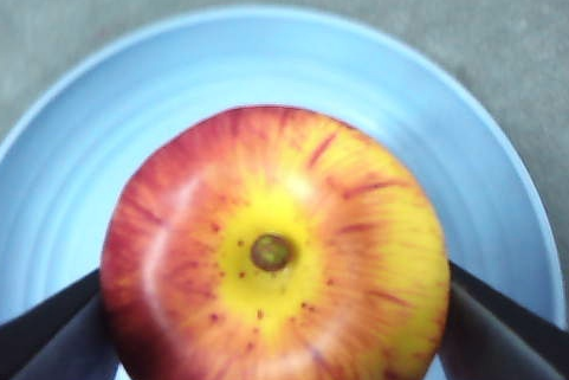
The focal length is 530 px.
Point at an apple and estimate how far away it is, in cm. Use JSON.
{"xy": [276, 275], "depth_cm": 9.5}
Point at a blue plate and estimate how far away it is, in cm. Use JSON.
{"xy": [44, 198], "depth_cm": 21.1}
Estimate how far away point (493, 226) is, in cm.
19.8
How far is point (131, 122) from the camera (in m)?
0.221
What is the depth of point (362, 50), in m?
0.217
